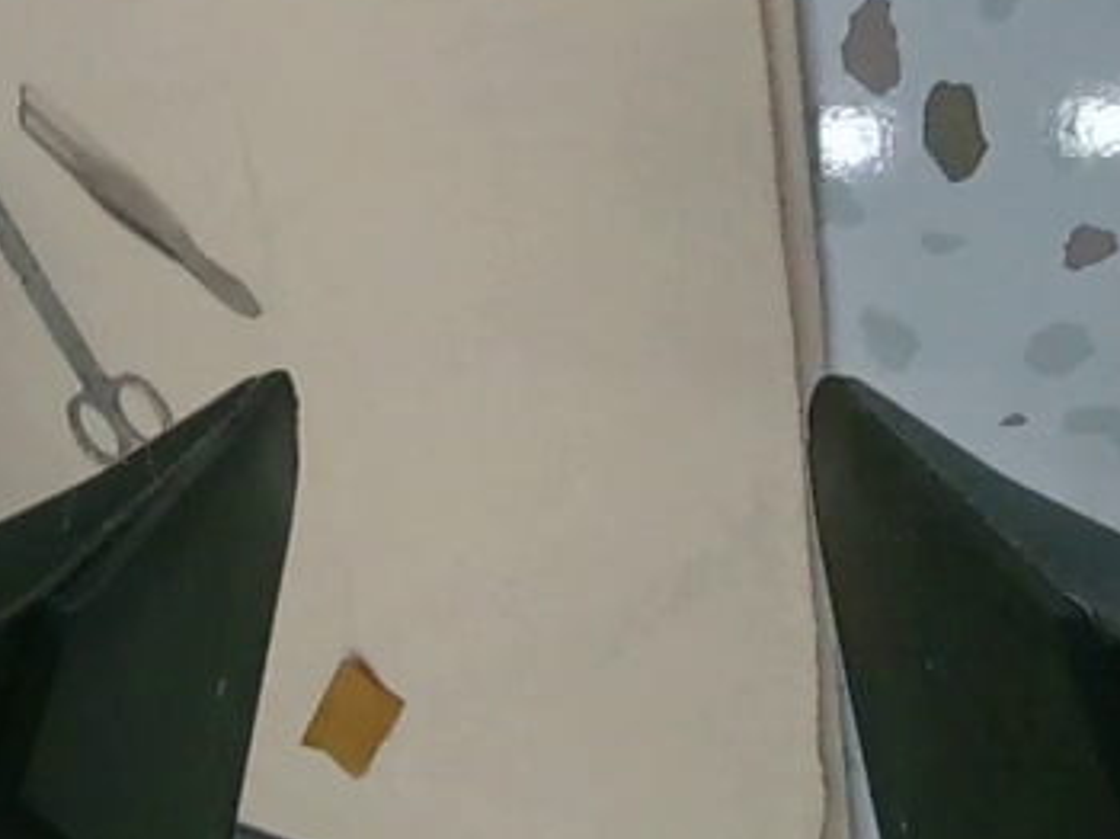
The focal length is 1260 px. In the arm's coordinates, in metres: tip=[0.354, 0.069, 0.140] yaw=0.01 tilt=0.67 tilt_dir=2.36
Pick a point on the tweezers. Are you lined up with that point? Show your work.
Tweezers: pixel (100, 171)
Going straight down, the gripper lands at: (871, 115)
Error right in the image ≈ -0.228 m
Error up in the image ≈ -0.053 m
Image right, in the arm's axes = (cos(yaw), sin(yaw)) = (cos(0.01), sin(0.01)) = (1.000, 0.010)
Image up, in the arm's axes = (-sin(yaw), cos(yaw)) = (-0.010, 1.000)
Move = error right · image right + error up · image up = -0.228 · (1.000, 0.010) + (-0.053) · (-0.010, 1.000) = (-0.227, -0.055) m
New position = tip + move = (0.354, 0.069) + (-0.227, -0.055) = (0.127, 0.014) m
Distance to move = √((-0.227)² + (-0.055)²) = 0.234 m
Lined up (within 0.02 m)? 0.234 ≥ 0.02, so no
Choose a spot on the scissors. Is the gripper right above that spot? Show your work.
Scissors: pixel (107, 427)
Going straight down, the gripper lands at: (871, 115)
Error right in the image ≈ -0.251 m
Error up in the image ≈ -0.151 m
Image right, in the arm's axes = (cos(yaw), sin(yaw)) = (cos(0.01), sin(0.01)) = (1.000, 0.010)
Image up, in the arm's axes = (-sin(yaw), cos(yaw)) = (-0.010, 1.000)
Move = error right · image right + error up · image up = -0.251 · (1.000, 0.010) + (-0.151) · (-0.010, 1.000) = (-0.249, -0.154) m
New position = tip + move = (0.354, 0.069) + (-0.249, -0.154) = (0.105, -0.085) m
Distance to move = √((-0.249)² + (-0.154)²) = 0.293 m
Lined up (within 0.02 m)? 0.293 ≥ 0.02, so no
